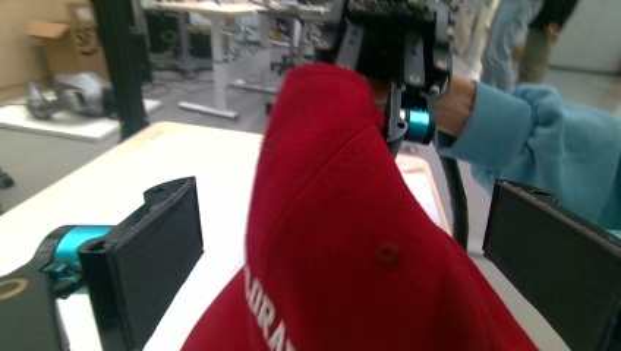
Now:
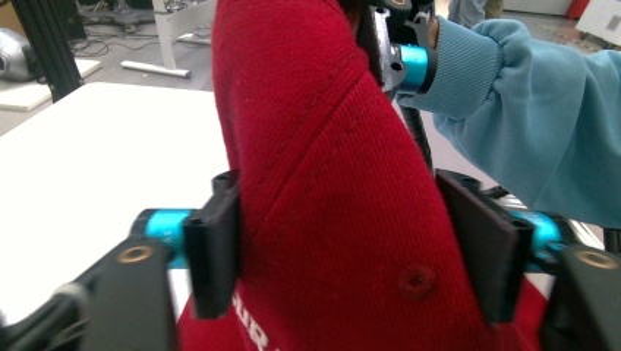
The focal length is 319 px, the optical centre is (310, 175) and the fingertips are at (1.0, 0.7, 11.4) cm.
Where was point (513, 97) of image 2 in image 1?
[546, 153]
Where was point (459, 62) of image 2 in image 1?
[494, 120]
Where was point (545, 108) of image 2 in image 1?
[580, 166]
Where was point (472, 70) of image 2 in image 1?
[507, 128]
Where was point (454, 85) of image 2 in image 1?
[490, 140]
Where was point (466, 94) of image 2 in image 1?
[501, 148]
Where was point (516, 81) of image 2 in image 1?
[548, 139]
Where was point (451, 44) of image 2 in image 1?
[487, 105]
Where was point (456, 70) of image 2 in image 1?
[491, 128]
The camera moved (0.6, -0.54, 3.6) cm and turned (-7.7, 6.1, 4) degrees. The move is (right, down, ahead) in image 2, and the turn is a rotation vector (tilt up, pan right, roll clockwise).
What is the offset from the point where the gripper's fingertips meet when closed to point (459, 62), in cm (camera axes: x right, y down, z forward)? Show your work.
In image 1: (494, 120)
Lens distortion: small
With the camera's turn undone = (494, 120) rotated by (7.7, -6.1, -4) degrees = (451, 67)
Parallax in x = 451 − 459 = -8 px, too small to triangulate
Estimated depth ≈ 22.0 cm
Right of the camera = (x − centre x) × depth ÷ focal length = (459 − 310) × 22.0 ÷ 319 = 10.3 cm
Down from the camera = (y − centre y) × depth ÷ focal length = (62 − 175) × 22.0 ÷ 319 = -7.8 cm
From the fingertips = (right, down, depth) − fingertips = (10.3, -7.8, 22.0) − (1.0, 0.7, 11.4) = (9.3, -8.5, 10.6) cm
Between the fingers? no
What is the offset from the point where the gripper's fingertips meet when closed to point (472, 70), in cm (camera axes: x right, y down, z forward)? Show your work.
In image 1: (507, 128)
Lens distortion: small
With the camera's turn undone = (507, 128) rotated by (7.7, -6.1, -4) degrees = (463, 75)
Parallax in x = 463 − 472 = -9 px, too small to triangulate
Estimated depth ≈ 22.3 cm
Right of the camera = (x − centre x) × depth ÷ focal length = (472 − 310) × 22.3 ÷ 319 = 11.3 cm
Down from the camera = (y − centre y) × depth ÷ focal length = (70 − 175) × 22.3 ÷ 319 = -7.3 cm
From the fingertips = (right, down, depth) − fingertips = (11.3, -7.3, 22.3) − (1.0, 0.7, 11.4) = (10.3, -8.0, 10.9) cm
Between the fingers? no
